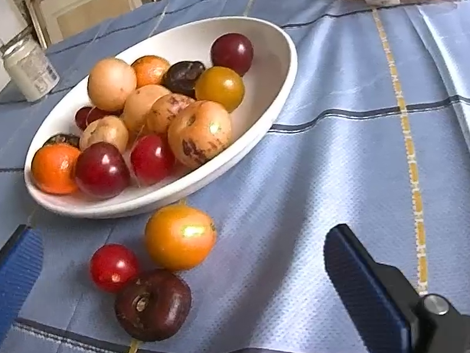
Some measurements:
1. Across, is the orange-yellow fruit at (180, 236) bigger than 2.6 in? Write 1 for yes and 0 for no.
0
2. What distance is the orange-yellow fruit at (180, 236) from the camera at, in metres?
About 0.183 m
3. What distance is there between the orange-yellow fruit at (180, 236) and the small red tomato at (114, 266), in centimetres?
About 4.5 cm
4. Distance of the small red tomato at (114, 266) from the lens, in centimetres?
About 19.3 cm
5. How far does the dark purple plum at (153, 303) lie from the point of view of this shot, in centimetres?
About 17.0 cm
